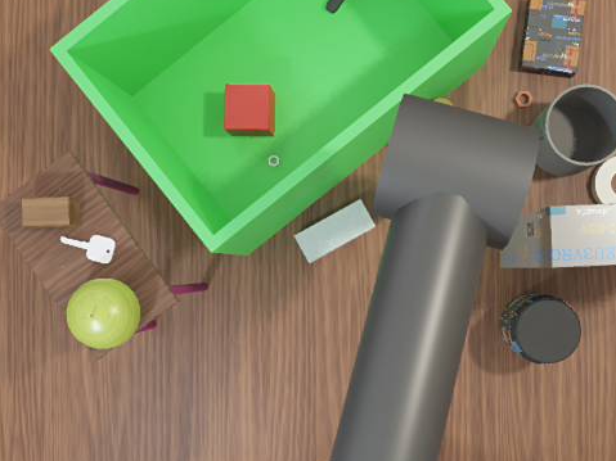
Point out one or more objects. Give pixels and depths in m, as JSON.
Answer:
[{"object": "key", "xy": [95, 248], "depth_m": 0.827}, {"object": "cube", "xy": [250, 109], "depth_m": 0.980}, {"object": "block", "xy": [335, 231], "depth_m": 0.996}]

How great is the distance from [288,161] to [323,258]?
130mm

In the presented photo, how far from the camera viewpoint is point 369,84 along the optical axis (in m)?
1.024

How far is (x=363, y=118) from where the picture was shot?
80.4cm

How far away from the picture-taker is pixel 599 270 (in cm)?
99.1

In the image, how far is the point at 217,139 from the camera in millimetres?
1038

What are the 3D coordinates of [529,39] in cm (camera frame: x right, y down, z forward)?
(26.9, -23.3, 98.3)

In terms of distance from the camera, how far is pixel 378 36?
1.025m

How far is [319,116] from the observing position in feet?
3.371

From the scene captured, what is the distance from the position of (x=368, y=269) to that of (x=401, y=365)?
0.460 meters

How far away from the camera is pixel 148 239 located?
1043 millimetres

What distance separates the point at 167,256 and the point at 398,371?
1.777ft

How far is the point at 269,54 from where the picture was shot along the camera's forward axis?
1.037 metres

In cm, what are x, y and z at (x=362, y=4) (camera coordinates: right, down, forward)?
(6.8, -28.4, 102.9)
